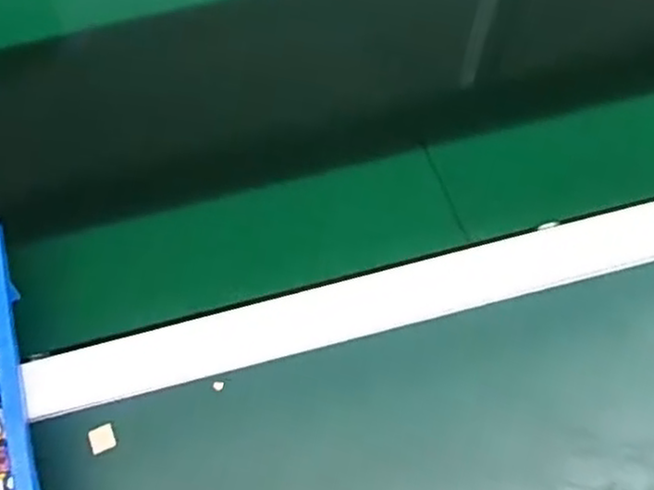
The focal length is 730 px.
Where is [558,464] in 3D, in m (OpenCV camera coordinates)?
(0.145, 0.138, 0.493)

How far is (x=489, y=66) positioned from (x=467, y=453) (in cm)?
66.1

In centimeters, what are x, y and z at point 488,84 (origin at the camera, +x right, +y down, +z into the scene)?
(22.2, -22.3, 103.2)

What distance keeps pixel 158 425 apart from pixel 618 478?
11.63 inches

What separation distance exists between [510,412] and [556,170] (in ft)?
0.77

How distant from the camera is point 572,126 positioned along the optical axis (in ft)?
2.09

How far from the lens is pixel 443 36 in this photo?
1078 millimetres

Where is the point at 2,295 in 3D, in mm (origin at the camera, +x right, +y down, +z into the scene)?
(-210, 33, 459)

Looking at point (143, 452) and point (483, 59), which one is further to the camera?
point (483, 59)

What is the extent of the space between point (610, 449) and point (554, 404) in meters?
0.04

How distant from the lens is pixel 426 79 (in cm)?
110.6

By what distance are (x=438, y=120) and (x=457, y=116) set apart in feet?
0.12

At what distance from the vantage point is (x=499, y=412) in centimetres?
50.4

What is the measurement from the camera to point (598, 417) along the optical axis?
0.51 metres

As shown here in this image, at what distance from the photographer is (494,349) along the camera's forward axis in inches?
20.50

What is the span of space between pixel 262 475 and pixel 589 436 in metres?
0.21

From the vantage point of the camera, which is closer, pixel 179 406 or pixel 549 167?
pixel 179 406

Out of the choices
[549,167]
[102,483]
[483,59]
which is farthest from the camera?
[483,59]

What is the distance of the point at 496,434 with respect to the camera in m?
0.50

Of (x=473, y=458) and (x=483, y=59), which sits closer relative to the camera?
(x=473, y=458)

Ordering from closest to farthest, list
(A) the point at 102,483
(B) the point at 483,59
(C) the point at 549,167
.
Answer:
(A) the point at 102,483 < (C) the point at 549,167 < (B) the point at 483,59

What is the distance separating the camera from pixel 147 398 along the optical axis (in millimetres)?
494

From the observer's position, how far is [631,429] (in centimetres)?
50.9
